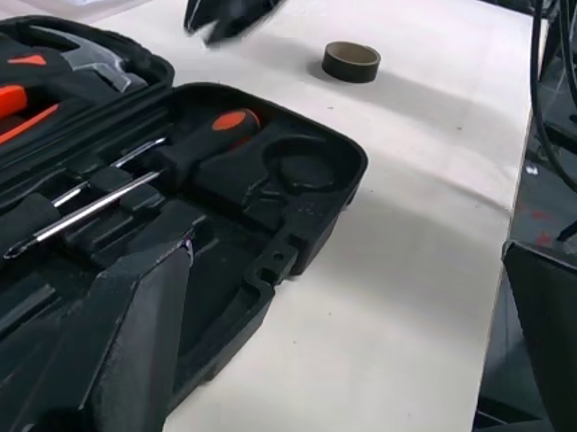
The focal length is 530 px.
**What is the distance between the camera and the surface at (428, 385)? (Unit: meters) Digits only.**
0.232

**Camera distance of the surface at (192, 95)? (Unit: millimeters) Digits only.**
351

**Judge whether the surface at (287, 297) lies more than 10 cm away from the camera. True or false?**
True.

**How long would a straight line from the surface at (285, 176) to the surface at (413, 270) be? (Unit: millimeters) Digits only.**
90

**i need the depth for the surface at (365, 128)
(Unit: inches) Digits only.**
15.8

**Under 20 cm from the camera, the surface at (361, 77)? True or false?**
False.

